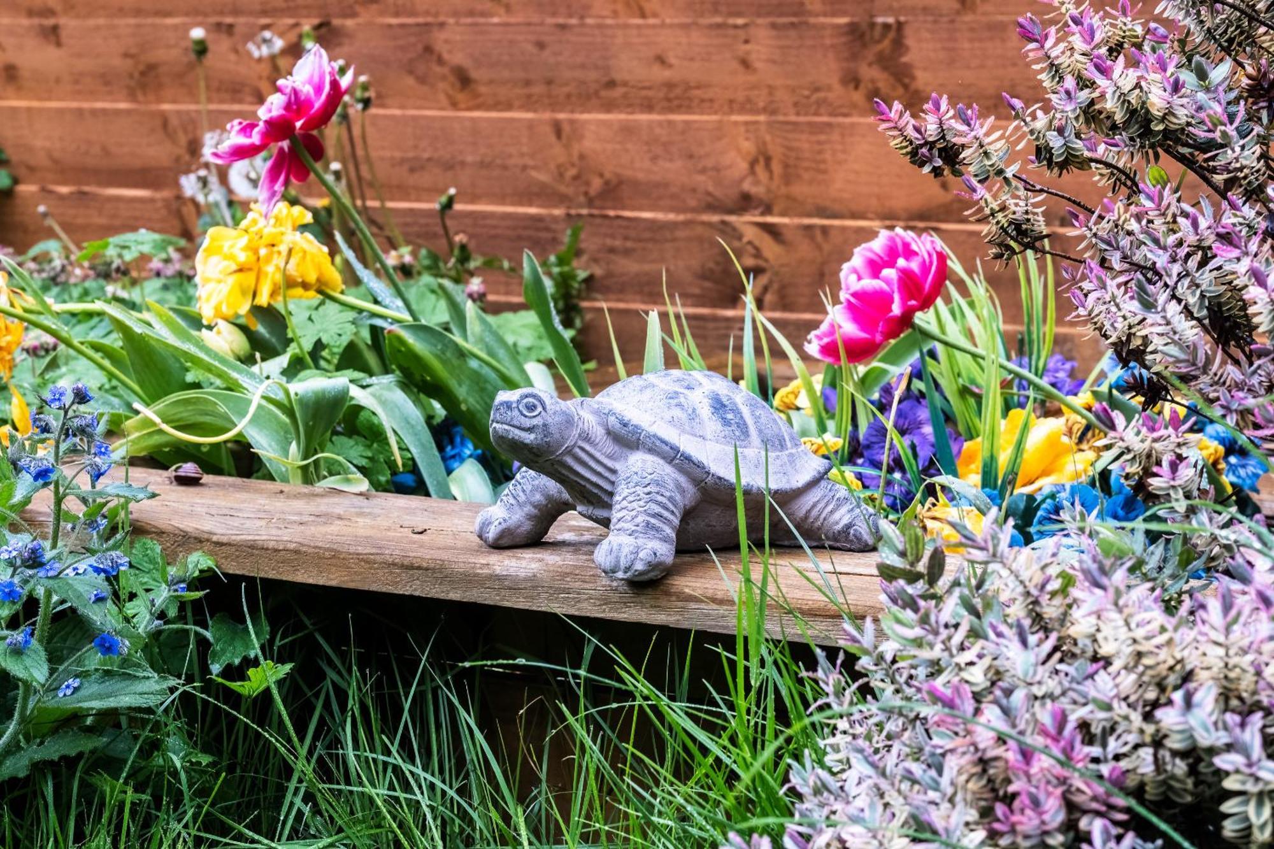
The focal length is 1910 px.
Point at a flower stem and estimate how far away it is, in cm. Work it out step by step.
Location: (1010, 370)
Edges: (916, 321), (1104, 428)
Apparent size = √((1104 − 916)² + (428 − 321)²) = 216 px
Actual size ≈ 13.7 cm
Distance = focal length × actual size / apparent size = 1910 × 13.7 / 216 = 121.1 cm
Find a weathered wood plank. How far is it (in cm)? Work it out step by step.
Location: (465, 563)
Edges: (32, 513), (879, 608)
Apparent size = √((879 − 32)² + (608 − 513)²) = 852 px
Actual size ≈ 58.9 cm
Distance = focal length × actual size / apparent size = 1910 × 58.9 / 852 = 132.0 cm
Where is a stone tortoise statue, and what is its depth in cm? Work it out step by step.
Location: (662, 473)
Edges: (494, 442), (873, 515)
Apparent size = √((873 − 494)² + (515 − 442)²) = 386 px
Actual size ≈ 25.3 cm
Distance = focal length × actual size / apparent size = 1910 × 25.3 / 386 = 125.2 cm
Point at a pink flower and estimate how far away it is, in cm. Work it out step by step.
Location: (286, 123)
Edges: (260, 199), (331, 62)
Apparent size = √((331 − 260)² + (199 − 62)²) = 154 px
Actual size ≈ 11.7 cm
Distance = focal length × actual size / apparent size = 1910 × 11.7 / 154 = 145.1 cm
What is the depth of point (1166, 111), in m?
1.09
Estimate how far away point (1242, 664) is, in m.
0.89
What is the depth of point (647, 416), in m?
1.25
